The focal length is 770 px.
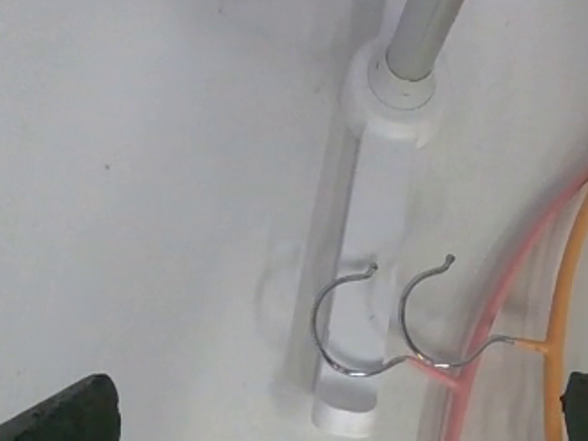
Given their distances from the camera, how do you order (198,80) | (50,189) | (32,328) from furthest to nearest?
1. (198,80)
2. (50,189)
3. (32,328)

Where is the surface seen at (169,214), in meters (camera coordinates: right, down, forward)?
(-0.064, -0.002, 0.404)

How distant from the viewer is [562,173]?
42.6 centimetres

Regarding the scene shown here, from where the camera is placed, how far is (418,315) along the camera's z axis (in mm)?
390

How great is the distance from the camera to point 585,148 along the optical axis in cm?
43.3

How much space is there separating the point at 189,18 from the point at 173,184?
102mm

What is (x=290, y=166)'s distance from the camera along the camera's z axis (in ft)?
1.374

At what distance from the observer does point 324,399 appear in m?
0.352

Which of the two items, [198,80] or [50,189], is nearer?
[50,189]

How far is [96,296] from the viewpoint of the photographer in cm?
38.6

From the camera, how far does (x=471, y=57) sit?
45.1 cm

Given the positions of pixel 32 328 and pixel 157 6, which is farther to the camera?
pixel 157 6

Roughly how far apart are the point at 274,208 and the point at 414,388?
119mm

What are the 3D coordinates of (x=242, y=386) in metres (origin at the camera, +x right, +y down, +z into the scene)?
(-0.025, 0.082, 0.373)

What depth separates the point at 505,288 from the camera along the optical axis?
39.3 cm

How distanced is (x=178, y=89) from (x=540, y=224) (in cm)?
21.1

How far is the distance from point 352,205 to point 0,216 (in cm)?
17.9

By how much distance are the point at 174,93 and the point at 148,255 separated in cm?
9.4

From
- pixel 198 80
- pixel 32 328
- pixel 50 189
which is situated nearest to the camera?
pixel 32 328

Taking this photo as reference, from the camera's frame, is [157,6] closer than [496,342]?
No

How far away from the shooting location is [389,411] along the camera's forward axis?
1.220 ft

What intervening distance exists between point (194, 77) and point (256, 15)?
0.054 meters

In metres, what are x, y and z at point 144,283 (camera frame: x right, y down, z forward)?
(-0.075, 0.033, 0.390)
